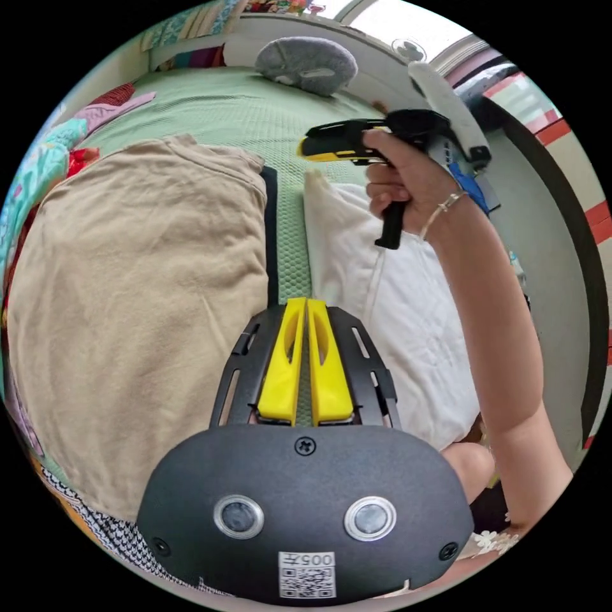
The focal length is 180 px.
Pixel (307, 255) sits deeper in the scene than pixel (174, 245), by 12.0cm.
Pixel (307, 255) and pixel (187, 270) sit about 15.3cm from each other.
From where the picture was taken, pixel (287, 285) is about 21.6cm away.
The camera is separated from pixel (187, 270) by 11.9cm.
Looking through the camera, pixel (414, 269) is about 31.2cm away.
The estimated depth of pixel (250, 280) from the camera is 14.6cm.
